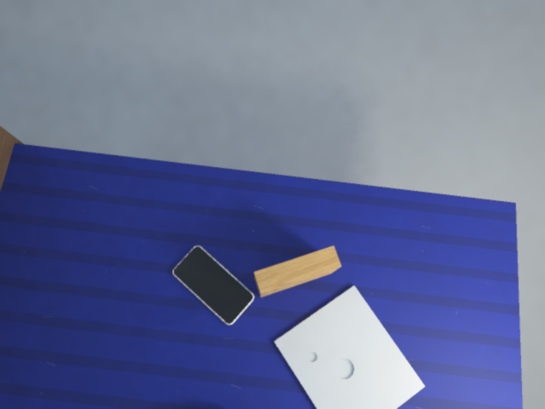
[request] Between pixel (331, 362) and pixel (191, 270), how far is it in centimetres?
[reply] 29
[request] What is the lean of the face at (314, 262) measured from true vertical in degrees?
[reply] 90
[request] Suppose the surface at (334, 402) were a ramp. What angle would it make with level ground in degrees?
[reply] 0
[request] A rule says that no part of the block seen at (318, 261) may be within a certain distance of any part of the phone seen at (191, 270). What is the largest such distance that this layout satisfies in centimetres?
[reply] 1
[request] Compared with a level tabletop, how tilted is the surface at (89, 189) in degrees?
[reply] 0
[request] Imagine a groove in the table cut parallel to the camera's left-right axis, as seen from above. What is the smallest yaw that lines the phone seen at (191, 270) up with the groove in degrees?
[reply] 41
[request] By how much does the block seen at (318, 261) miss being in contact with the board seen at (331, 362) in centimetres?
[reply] 4
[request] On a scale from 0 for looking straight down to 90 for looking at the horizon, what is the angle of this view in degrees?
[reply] 15
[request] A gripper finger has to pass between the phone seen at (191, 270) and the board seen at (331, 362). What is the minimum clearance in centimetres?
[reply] 7
